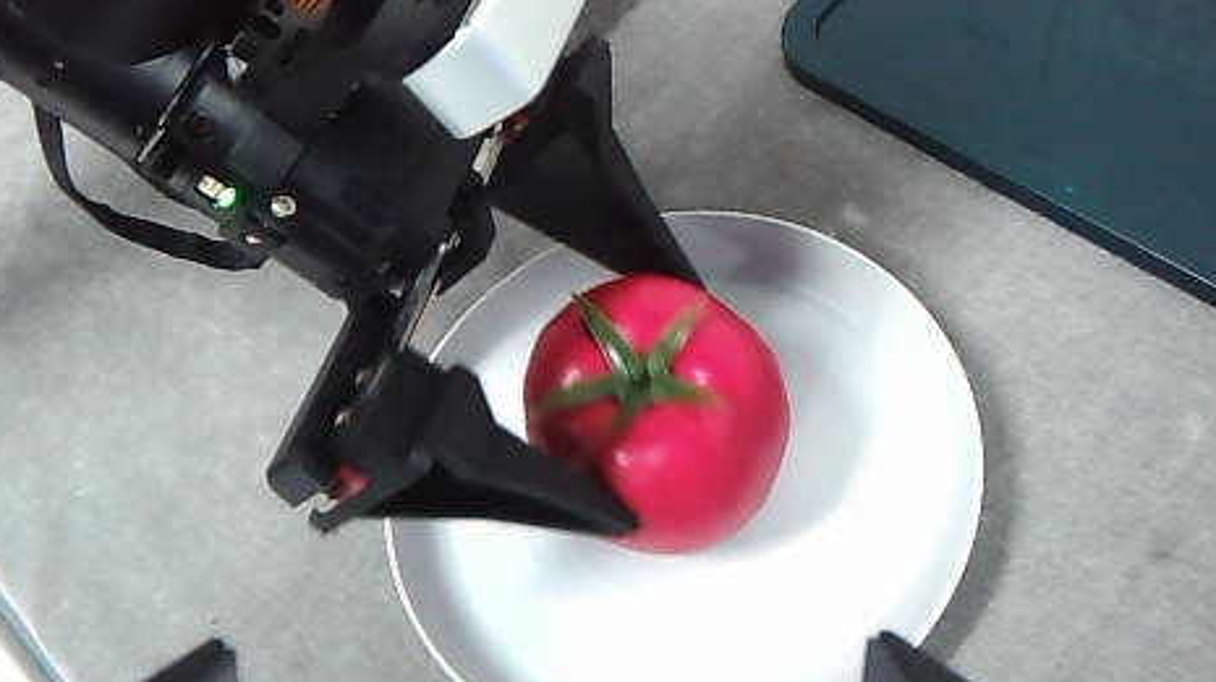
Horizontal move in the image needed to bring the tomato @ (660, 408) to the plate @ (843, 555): right.
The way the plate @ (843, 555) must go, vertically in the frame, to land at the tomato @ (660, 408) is up.
